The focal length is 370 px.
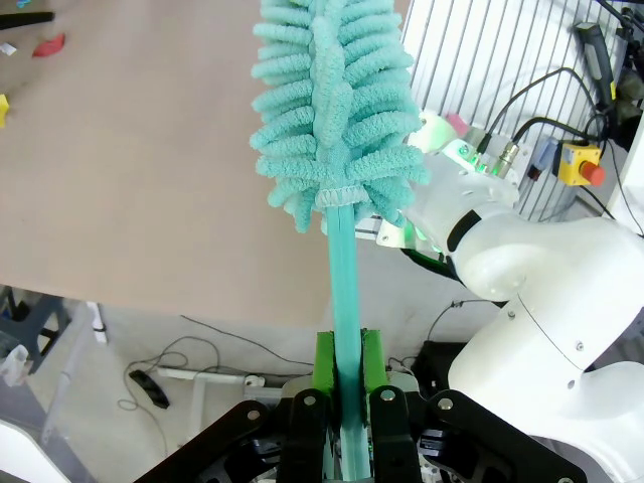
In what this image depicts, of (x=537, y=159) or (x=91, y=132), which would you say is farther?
(x=537, y=159)

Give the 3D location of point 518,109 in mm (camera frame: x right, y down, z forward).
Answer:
(325, -234, 528)

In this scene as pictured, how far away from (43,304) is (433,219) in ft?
5.563

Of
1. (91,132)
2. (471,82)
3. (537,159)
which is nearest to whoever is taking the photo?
(91,132)

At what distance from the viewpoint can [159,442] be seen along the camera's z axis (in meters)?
2.230

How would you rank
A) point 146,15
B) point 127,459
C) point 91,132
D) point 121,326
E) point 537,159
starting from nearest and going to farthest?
point 146,15
point 91,132
point 537,159
point 121,326
point 127,459

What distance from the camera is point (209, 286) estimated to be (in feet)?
1.580

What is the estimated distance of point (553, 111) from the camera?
0.535 m

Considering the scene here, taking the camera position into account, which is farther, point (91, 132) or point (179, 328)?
point (179, 328)

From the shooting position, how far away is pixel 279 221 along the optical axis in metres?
0.444

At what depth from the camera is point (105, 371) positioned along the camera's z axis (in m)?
1.787

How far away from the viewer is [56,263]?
426mm

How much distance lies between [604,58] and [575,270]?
1.585ft

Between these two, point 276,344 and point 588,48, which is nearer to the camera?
point 588,48

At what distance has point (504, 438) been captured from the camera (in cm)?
7.8

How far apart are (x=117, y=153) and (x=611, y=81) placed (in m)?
0.804

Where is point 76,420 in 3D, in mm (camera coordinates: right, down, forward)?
(-1867, 1289, 2063)

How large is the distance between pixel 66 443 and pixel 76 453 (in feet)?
0.616

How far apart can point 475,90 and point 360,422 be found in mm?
547

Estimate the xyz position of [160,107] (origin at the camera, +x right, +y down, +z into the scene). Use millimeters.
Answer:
(-179, -152, 347)

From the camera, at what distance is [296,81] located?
0.117m

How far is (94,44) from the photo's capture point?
0.293 meters

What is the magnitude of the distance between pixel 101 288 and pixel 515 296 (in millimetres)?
535
